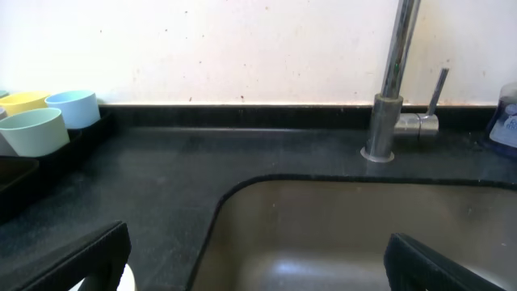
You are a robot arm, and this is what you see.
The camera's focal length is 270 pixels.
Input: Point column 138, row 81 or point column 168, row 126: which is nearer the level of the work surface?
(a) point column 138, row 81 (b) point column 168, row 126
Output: (b)
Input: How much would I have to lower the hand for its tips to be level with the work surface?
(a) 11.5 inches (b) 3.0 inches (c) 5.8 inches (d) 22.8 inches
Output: (c)
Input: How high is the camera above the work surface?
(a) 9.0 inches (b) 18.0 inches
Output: (a)
